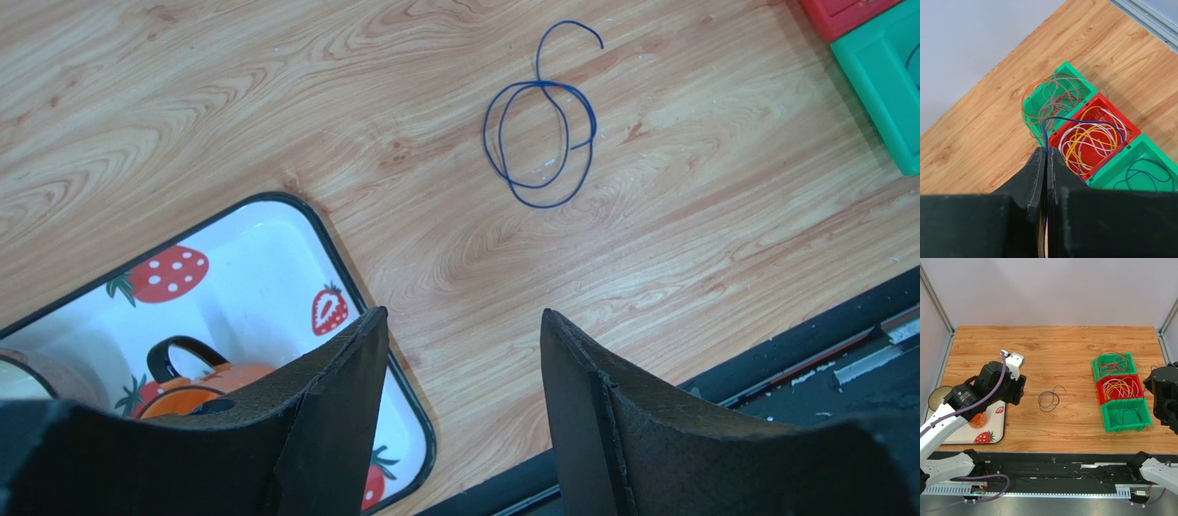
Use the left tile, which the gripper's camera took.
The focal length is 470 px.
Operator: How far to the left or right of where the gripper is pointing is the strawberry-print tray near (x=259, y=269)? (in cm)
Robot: 16.9 cm to the left.
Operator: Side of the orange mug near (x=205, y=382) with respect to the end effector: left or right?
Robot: Left.
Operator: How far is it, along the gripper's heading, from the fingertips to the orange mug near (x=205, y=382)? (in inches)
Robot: Around 2.0 in.
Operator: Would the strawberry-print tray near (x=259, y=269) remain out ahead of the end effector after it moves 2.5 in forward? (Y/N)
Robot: Y.
